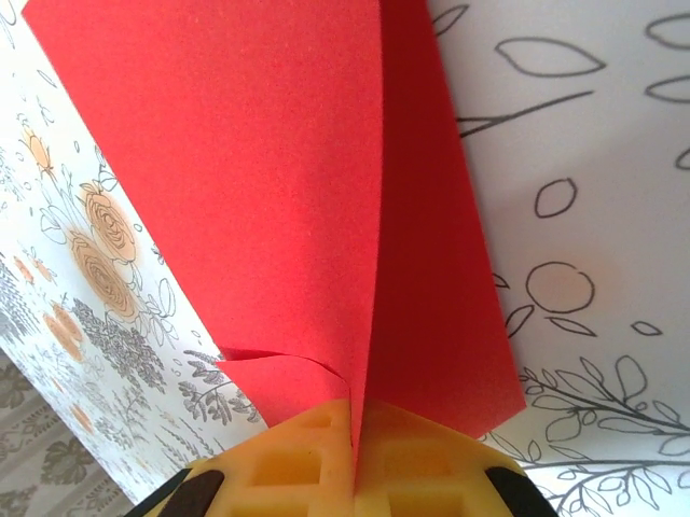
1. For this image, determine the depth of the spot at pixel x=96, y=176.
About 12.9 cm.
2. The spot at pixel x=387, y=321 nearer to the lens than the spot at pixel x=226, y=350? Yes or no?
Yes.
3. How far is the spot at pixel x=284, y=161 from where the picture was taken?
About 7.9 cm.
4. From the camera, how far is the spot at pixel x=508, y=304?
About 6.7 cm.
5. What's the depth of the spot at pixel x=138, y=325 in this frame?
About 17.6 cm.
